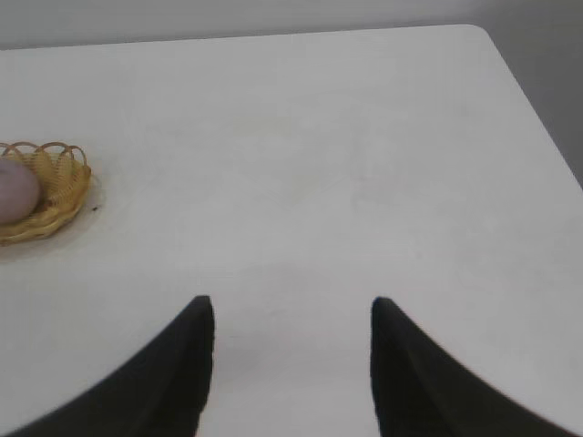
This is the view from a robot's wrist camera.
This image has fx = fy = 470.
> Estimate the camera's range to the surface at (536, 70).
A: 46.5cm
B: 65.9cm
B
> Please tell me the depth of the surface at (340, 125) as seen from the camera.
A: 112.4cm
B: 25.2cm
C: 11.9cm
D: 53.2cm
D
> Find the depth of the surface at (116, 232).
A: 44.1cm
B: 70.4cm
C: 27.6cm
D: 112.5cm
A
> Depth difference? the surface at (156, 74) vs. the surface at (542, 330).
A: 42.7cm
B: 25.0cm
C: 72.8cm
B
